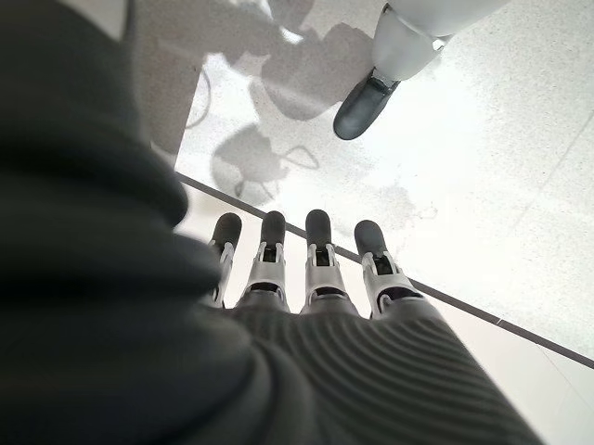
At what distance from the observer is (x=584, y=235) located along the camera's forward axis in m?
0.500

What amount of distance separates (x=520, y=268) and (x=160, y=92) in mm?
823

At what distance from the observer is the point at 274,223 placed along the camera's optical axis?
0.462 ft

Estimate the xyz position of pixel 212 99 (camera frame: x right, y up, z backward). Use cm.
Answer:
(-12.7, 26.1, -57.6)

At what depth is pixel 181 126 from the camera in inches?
23.88

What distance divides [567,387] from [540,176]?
14.26 inches

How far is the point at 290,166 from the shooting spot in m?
0.585

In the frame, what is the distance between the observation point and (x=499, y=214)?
20.61 inches

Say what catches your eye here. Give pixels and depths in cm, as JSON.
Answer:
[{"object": "pale tiled floor", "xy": [483, 167], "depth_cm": 50.5}]

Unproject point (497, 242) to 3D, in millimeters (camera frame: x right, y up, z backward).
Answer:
(438, -35, -540)

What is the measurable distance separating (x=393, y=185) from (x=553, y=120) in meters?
0.271

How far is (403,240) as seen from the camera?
0.581 m

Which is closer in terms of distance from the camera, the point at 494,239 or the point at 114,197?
the point at 114,197

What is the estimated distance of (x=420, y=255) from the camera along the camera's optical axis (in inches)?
22.95

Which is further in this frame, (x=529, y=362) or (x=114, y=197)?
(x=529, y=362)

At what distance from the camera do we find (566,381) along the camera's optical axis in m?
0.458

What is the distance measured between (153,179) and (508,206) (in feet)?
2.124

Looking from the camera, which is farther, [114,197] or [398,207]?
[398,207]
